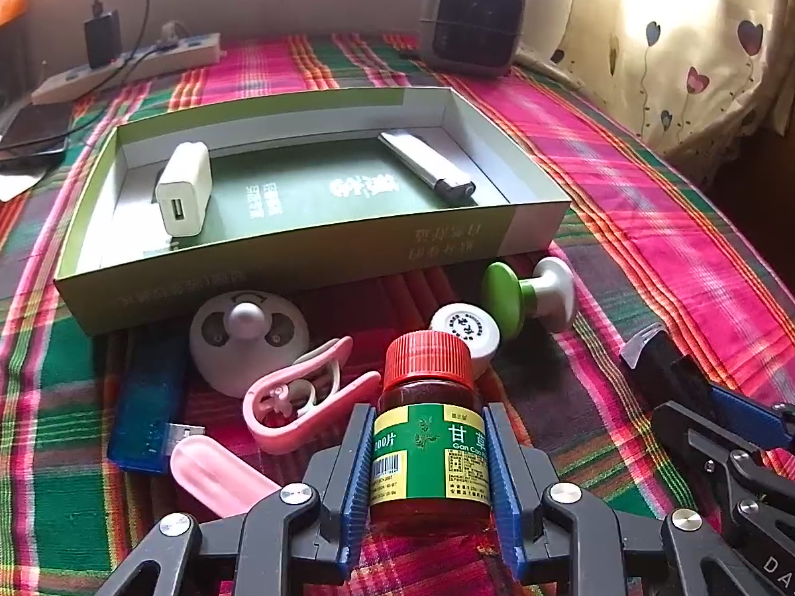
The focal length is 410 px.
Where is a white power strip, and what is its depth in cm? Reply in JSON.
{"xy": [193, 53], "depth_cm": 33.8}
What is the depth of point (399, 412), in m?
0.103
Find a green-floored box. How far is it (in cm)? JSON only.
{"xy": [314, 202], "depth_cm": 20.9}
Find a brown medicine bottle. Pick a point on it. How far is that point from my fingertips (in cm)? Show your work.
Where the fingertips would meet: at (424, 416), depth ≈ 13.1 cm
Brown medicine bottle: at (428, 444), depth ≈ 9.5 cm
Forward = object depth - fingertip depth = 9.5 - 13.1 = -3.6 cm
Right of the fingertips ≈ 0.1 cm
Down from the fingertips ≈ -0.2 cm
Distance = √(forward² + right² + down²) = √((-3.6)² + 0.1² + (-0.2)²) = 3.6 cm
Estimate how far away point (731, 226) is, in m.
0.315
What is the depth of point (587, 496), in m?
0.076
